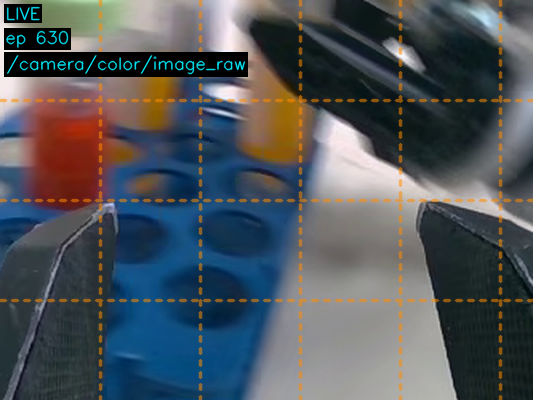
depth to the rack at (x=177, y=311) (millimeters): 193
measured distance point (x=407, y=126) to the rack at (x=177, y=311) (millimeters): 104
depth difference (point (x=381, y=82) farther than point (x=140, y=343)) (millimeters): 49
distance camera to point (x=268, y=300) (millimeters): 193
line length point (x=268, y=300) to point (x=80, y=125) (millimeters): 83
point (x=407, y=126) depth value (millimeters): 228
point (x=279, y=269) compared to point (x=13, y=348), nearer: point (x=13, y=348)
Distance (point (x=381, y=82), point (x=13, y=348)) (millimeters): 178
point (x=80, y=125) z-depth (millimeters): 205
